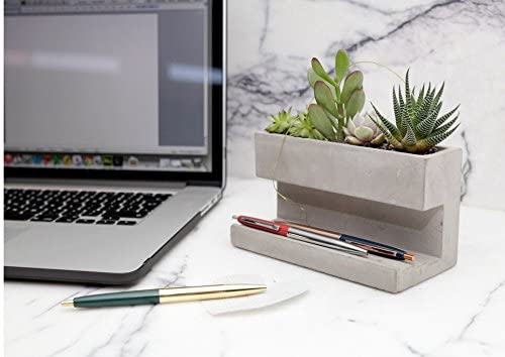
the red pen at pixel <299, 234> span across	0.3 in.
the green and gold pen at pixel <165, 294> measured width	0.4 in.
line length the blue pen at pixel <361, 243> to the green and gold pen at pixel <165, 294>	6.2 in.
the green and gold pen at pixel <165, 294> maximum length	5.8 in.
